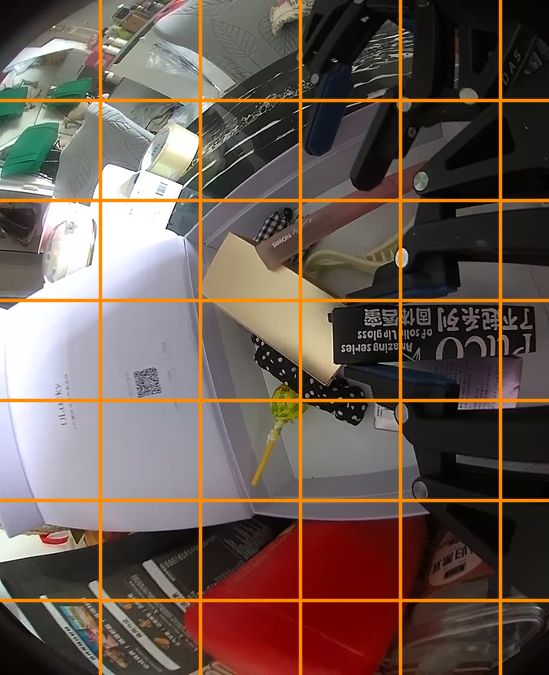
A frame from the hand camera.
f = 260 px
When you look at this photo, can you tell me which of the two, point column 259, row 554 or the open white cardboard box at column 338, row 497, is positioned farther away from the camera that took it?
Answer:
The open white cardboard box at column 338, row 497 is deeper.
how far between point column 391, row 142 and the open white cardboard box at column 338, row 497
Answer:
My estimate is 19.4 cm.
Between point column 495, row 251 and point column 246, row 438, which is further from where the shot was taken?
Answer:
Point column 246, row 438.
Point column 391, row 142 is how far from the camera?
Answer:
About 7.7 cm from the camera.
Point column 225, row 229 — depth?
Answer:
It's about 19.6 cm away.
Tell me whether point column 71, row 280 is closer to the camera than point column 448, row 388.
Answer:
No
